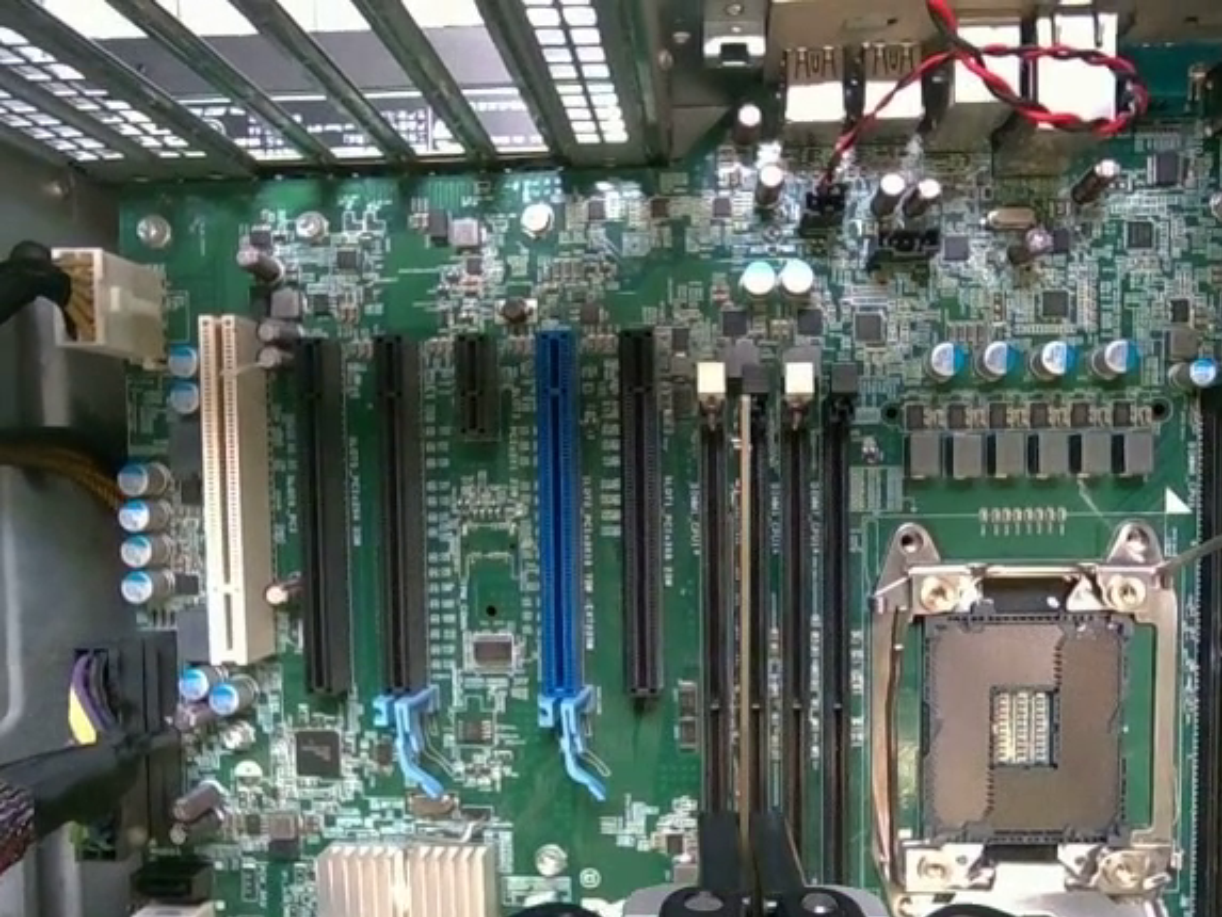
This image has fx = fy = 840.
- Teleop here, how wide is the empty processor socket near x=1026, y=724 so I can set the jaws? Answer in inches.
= 1.9
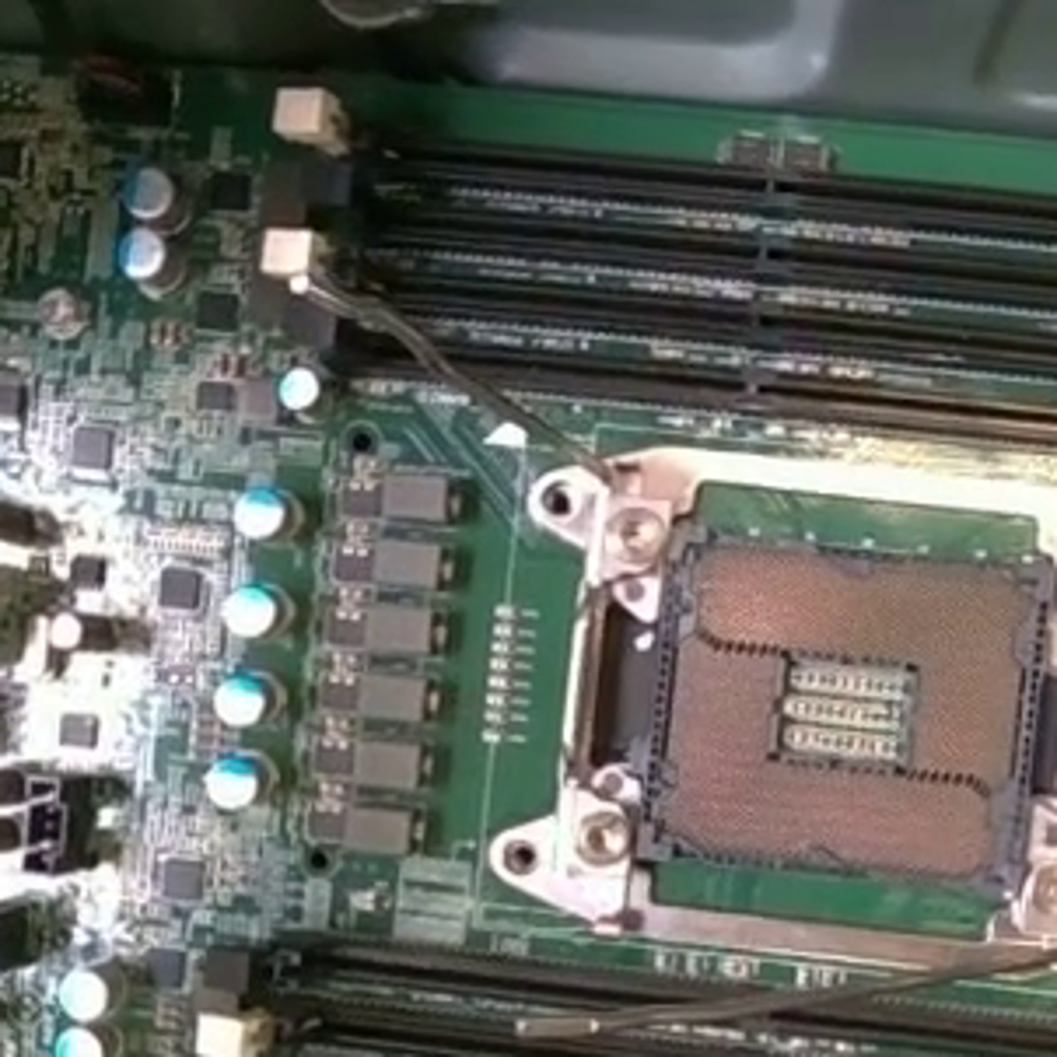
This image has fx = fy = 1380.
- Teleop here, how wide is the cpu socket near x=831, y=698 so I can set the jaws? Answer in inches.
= 2.3
